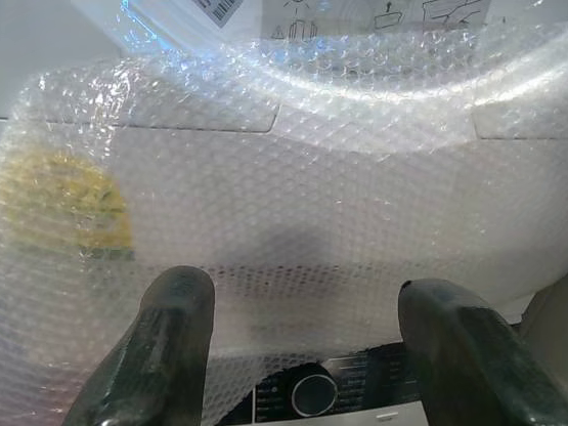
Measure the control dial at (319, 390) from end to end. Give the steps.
Real size ≈ 5.2 cm
Edge pixels: (289, 390), (337, 390)
Apparent size = 337 - 289 = 48 px
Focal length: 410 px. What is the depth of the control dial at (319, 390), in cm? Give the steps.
Depth = focal length * real size / apparent size = 410 * 5.2 / 48 = 44.4 cm
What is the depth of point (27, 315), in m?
0.265
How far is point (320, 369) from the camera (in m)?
0.421
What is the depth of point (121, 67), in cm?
21.7
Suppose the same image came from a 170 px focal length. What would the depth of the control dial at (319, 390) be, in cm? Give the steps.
Depth = focal length * real size / apparent size = 170 * 5.2 / 48 = 18.4 cm
